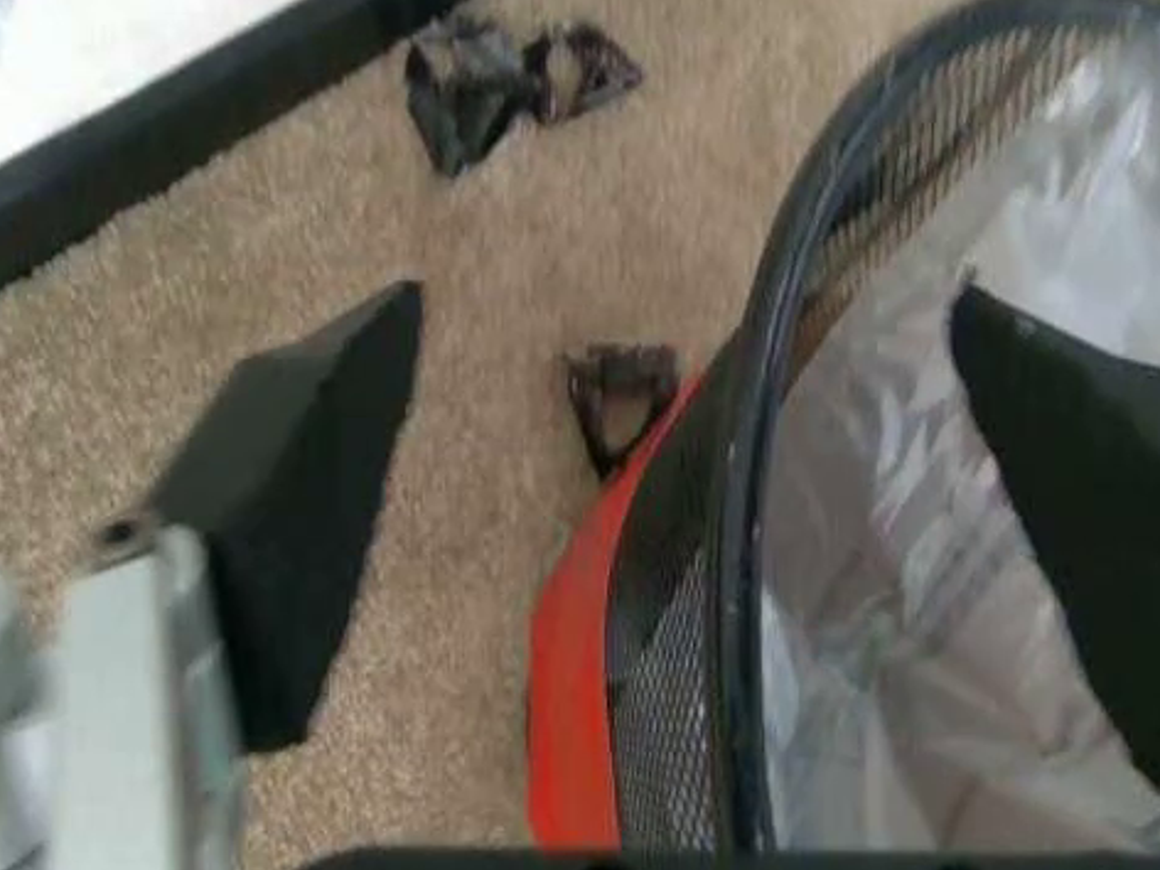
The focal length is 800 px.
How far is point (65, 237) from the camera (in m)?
0.324
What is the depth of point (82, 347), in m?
0.326
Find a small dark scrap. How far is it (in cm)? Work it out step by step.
Position in the image: (470, 79)
Endpoints: (412, 115), (596, 27)
Span in the image = √((596 - 412)² + (115 - 27)²) = 204 px
Real span ≈ 11.2 cm
Distance = focal length · real span / span in the image = 800 · 11.2 / 204 = 43.9 cm
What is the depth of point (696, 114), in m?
0.464
